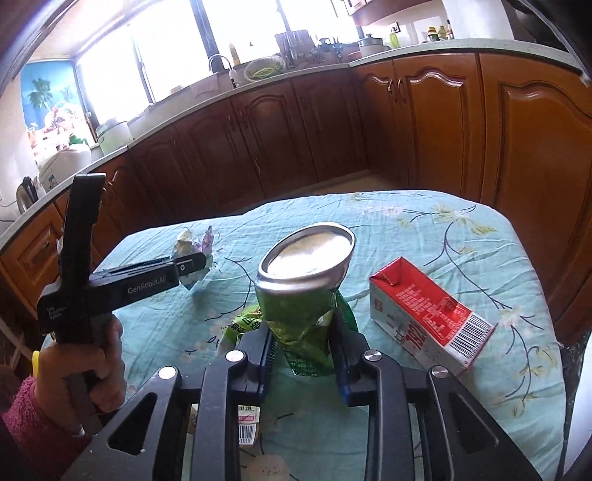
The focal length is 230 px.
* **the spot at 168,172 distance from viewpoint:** 45.9 inches
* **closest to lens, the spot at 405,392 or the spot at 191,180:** The spot at 405,392
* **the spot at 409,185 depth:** 39.4 inches
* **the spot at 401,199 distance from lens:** 14.5 inches
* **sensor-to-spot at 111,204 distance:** 32.6 inches
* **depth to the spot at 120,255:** 16.3 inches
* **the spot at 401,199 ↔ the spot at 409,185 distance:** 30.2 inches
